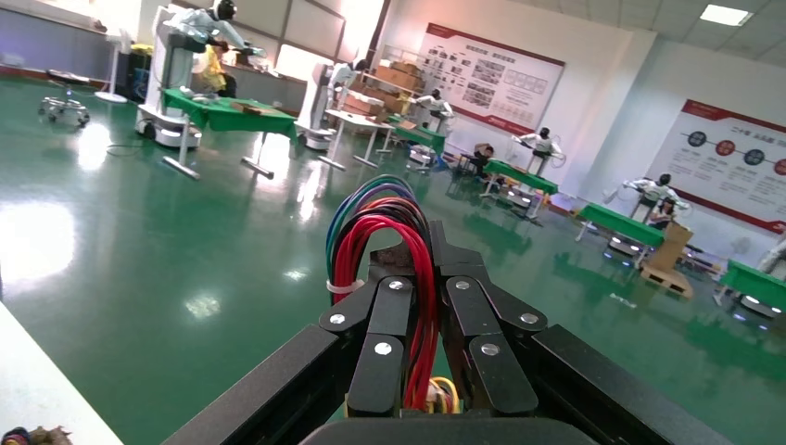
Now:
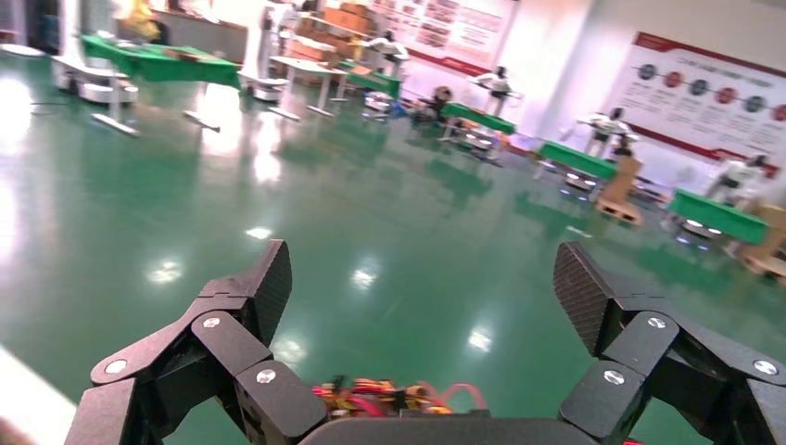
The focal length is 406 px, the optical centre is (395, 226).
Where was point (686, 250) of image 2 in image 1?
[744, 329]
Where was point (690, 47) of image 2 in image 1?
[743, 117]
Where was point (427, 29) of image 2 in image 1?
[473, 88]
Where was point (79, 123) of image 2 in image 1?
[149, 165]
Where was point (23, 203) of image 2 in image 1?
[94, 236]
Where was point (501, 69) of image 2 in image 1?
[545, 129]
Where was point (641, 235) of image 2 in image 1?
[691, 308]
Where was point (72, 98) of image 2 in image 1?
[147, 142]
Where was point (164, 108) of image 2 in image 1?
[224, 152]
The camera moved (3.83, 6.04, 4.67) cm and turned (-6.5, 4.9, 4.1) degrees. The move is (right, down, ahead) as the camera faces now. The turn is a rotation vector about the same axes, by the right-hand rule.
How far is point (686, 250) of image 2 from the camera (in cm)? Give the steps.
Same point in image 1: (744, 329)
Lens distortion: small
Without the rotation = (744, 329) rotated by (6.5, -4.9, -4.1) degrees = (686, 254)
Disparity in y = 254 - 250 = 4 px, too small to triangulate
Depth by eye: about 506.7 cm
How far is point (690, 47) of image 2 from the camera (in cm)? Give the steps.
Same point in image 1: (743, 117)
Lens distortion: small
Without the rotation = (743, 117) rotated by (6.5, -4.9, -4.1) degrees = (689, 52)
Disparity in y = 52 - 47 = 5 px, too small to triangulate
Depth by eye: about 630.1 cm
